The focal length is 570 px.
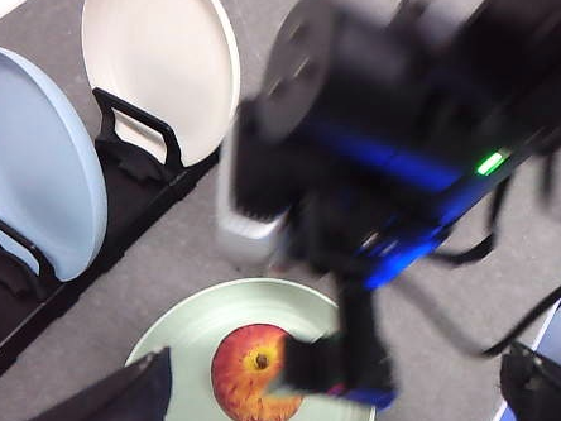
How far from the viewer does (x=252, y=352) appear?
0.410 m

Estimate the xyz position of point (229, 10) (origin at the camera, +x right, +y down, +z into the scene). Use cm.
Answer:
(-6.5, -25.8, 77.7)

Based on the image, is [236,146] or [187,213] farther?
[187,213]

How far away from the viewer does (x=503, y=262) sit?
0.499 m

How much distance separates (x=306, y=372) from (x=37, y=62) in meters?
0.635

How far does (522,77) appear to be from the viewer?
188 millimetres

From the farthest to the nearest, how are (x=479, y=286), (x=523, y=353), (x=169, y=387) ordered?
1. (x=479, y=286)
2. (x=169, y=387)
3. (x=523, y=353)

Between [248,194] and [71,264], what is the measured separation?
342 millimetres

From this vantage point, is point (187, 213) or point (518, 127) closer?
point (518, 127)

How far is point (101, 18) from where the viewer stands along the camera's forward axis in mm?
595

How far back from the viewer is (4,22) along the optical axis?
2.682ft

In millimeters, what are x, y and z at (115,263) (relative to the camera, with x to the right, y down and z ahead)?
(-154, 51, 558)

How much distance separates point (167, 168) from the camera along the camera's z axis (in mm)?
587

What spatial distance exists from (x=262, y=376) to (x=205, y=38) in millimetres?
313

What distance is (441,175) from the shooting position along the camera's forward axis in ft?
0.680

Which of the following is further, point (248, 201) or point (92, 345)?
point (92, 345)

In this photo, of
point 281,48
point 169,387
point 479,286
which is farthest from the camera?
point 479,286

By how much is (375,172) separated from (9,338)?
41.4 cm

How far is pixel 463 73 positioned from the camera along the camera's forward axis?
188 mm

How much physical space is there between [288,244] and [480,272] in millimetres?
317

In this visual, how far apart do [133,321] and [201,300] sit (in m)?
0.073

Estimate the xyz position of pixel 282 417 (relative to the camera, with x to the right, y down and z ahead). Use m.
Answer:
(0.001, 0.151, 0.411)

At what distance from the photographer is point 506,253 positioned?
50.4 cm
